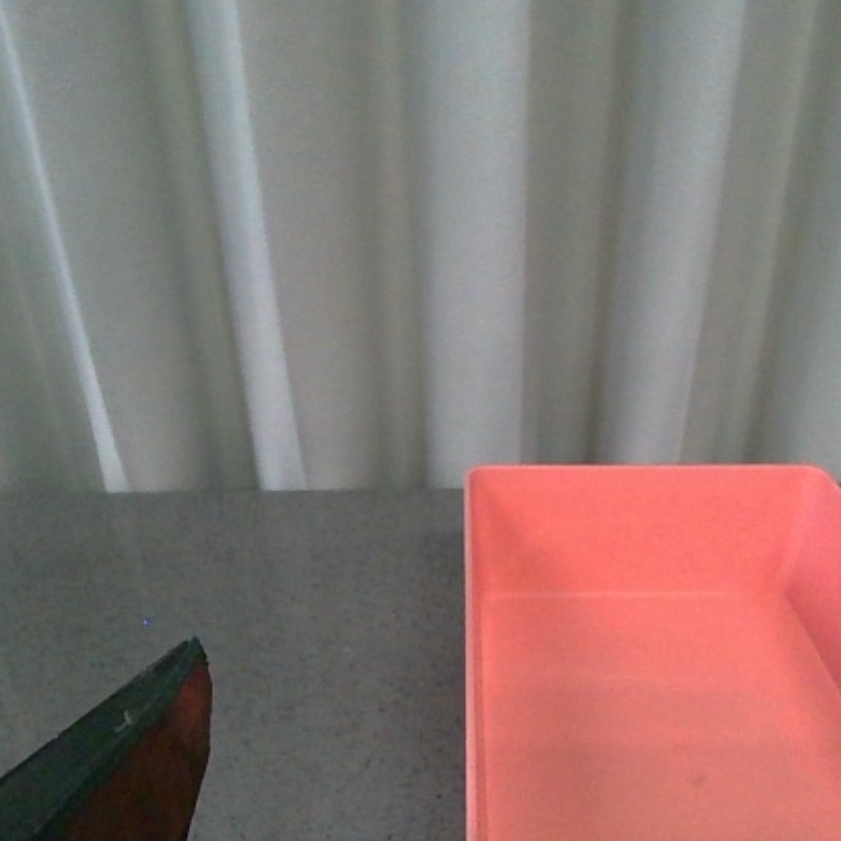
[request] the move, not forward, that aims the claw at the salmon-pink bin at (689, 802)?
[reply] right: 10.6 cm / down: 28.7 cm
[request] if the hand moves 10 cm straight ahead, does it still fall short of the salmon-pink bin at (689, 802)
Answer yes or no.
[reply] yes
